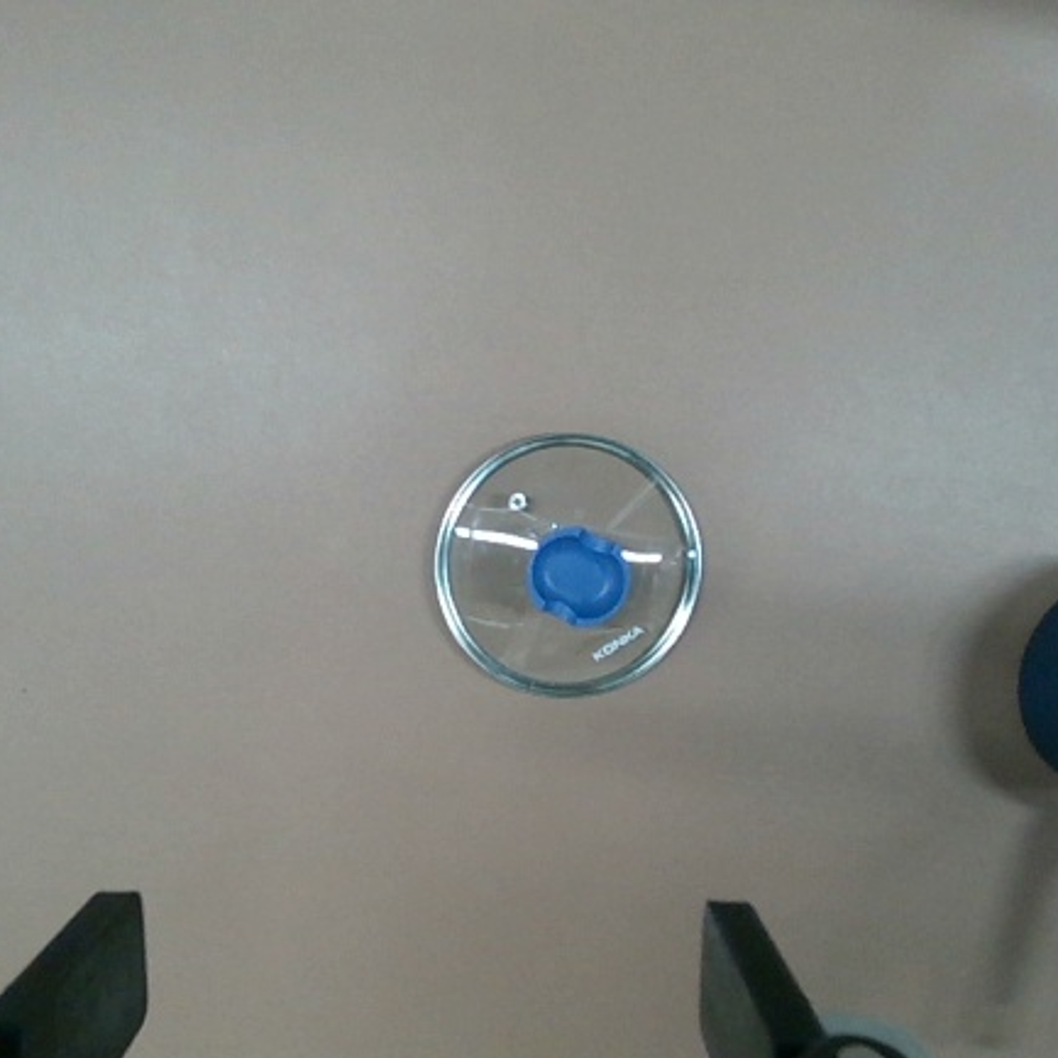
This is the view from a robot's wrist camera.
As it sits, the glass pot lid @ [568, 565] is 50 millimetres tall.
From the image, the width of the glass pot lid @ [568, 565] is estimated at 173 millimetres.
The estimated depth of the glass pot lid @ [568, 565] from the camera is 574 millimetres.
